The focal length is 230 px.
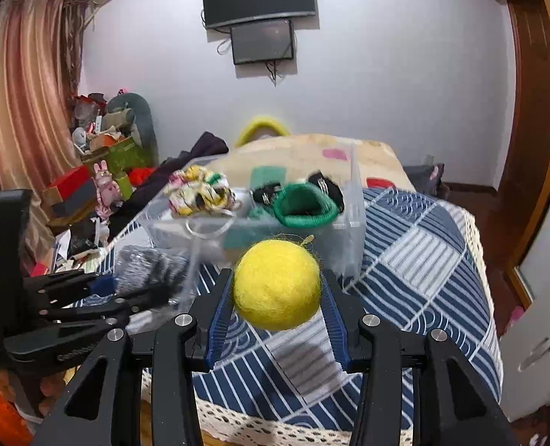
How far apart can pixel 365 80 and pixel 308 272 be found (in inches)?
64.33

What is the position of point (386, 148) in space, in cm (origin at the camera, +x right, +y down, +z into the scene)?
(45.0, -30.1, 83.5)

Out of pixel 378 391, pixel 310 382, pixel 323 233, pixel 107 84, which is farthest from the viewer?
pixel 107 84

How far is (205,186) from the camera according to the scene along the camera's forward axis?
9.62 inches

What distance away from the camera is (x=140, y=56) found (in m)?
1.27

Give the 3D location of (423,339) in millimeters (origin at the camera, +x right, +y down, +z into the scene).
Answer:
(55, 43, 66)

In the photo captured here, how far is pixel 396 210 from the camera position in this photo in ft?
0.94

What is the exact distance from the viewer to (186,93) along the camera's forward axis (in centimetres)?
146.4

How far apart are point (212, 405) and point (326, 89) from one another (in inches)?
65.03

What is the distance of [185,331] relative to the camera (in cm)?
6.9

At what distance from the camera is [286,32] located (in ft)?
3.61

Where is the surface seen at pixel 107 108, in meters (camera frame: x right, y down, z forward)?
(-1.424, -0.971, 1.430)

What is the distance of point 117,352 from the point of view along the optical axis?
0.05 m

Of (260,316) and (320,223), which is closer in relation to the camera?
(260,316)

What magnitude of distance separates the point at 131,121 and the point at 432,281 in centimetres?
195.7

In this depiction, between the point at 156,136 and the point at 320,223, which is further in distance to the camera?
the point at 156,136

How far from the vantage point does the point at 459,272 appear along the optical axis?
0.19 m

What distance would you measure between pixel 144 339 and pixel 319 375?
144 mm

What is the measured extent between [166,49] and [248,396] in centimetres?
197.4

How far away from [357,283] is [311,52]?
1.55m

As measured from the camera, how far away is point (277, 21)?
3.475 feet

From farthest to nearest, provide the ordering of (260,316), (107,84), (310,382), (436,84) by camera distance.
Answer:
(107,84) > (436,84) > (310,382) > (260,316)

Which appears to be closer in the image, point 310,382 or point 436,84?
point 310,382
